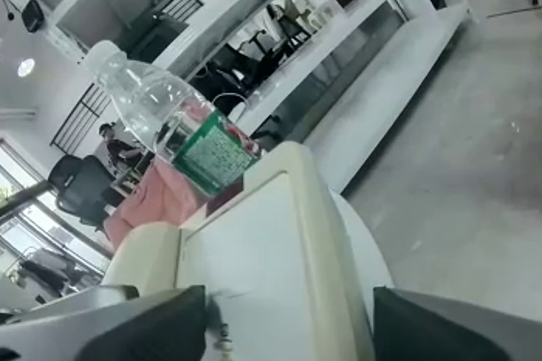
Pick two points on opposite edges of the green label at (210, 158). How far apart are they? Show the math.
Actual span ≈ 4.8 cm
Opposite edges: (190, 179), (233, 136)
Span in pixels = √((233 − 190)² + (179 − 136)²) = 61 px
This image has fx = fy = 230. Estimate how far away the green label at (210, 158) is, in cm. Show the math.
Depth = focal length × actual span ÷ span in pixels = 230 × 4.8 ÷ 61 = 18.1 cm
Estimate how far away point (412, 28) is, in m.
1.489
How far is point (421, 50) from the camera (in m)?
1.204
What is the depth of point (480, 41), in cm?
111.0
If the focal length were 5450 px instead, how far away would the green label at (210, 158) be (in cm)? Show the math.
Depth = focal length × actual span ÷ span in pixels = 5450 × 4.8 ÷ 61 = 428.9 cm
